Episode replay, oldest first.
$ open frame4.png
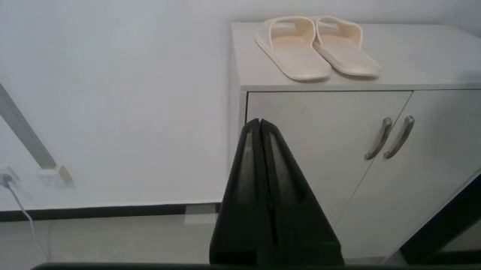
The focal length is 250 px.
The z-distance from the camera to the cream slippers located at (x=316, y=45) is 36cm.
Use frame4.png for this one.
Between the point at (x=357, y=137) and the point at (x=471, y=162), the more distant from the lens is the point at (x=471, y=162).
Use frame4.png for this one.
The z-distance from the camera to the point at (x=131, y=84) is 55cm.
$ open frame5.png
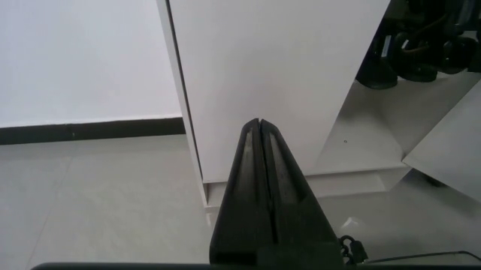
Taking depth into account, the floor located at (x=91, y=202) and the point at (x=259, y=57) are 52cm apart.
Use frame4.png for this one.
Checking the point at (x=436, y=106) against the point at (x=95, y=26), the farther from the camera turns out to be the point at (x=95, y=26).
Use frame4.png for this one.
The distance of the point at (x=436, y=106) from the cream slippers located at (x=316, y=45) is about 19cm.
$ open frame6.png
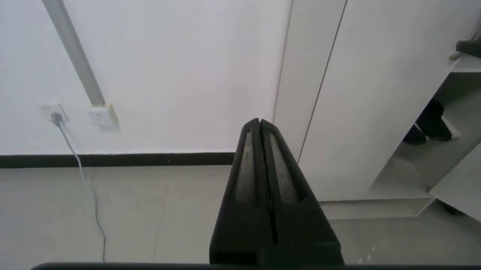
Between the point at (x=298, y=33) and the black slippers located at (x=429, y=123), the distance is 43cm.
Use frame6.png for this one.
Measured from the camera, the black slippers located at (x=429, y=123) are 63cm away.
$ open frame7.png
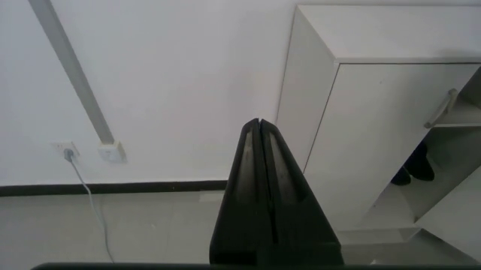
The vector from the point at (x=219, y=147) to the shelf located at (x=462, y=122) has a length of 62cm.
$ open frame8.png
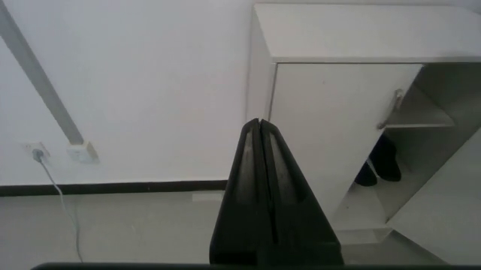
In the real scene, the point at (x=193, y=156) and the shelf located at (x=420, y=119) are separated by 63cm, point to point.
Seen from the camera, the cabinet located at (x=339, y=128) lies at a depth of 44cm.
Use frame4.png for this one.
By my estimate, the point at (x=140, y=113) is 60cm from the camera.
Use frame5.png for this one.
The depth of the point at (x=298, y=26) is 25cm.
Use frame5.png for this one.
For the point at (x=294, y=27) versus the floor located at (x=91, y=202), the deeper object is the floor located at (x=91, y=202).
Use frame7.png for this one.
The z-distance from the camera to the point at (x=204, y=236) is 84cm.
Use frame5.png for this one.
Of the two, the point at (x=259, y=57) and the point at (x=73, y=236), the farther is the point at (x=73, y=236).
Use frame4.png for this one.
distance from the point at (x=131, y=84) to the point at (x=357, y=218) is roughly 58cm
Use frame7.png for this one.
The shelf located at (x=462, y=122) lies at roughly 52cm from the camera.
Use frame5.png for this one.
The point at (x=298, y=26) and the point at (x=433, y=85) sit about 34cm from each other.
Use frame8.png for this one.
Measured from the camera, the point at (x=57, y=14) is 51cm away.
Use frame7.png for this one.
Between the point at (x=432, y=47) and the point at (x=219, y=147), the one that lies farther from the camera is the point at (x=219, y=147).
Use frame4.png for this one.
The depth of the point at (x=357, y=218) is 54cm.
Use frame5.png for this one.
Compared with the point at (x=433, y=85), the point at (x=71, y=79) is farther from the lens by 10cm.
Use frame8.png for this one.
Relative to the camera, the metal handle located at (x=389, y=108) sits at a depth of 42cm.
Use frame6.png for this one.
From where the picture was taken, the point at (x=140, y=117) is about 73cm away.
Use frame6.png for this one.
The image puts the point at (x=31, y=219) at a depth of 73cm.
